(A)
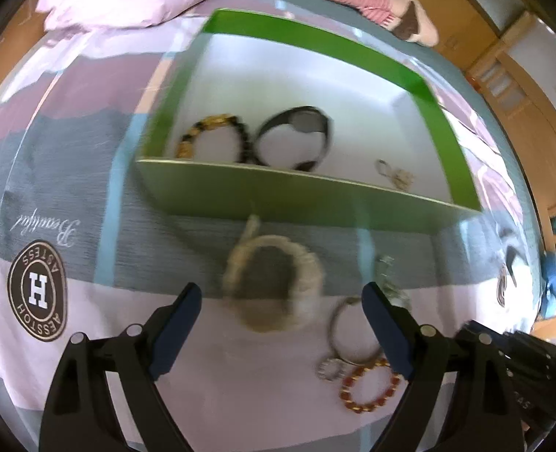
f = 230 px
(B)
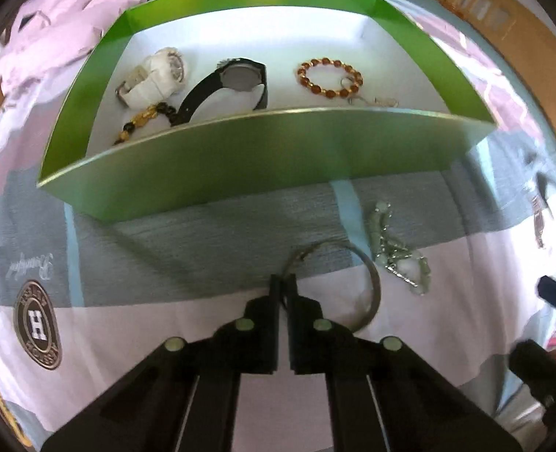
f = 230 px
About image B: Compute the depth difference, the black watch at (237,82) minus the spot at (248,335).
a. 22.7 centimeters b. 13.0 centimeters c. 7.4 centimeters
c.
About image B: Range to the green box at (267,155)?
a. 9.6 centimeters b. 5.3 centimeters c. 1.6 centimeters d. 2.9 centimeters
a.
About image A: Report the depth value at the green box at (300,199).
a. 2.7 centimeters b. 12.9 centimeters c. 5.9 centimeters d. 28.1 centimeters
b.
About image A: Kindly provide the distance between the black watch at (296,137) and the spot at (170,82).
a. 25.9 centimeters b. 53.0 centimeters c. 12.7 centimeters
c.
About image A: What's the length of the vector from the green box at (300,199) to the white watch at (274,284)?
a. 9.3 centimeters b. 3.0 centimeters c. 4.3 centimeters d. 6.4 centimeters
d.
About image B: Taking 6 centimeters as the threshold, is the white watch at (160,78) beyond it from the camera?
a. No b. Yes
b.
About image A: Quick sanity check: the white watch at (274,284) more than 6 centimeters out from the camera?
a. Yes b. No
a.
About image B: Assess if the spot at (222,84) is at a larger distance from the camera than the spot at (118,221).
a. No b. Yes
b.
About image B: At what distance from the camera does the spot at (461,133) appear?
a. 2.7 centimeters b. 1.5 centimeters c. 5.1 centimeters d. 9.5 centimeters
d.
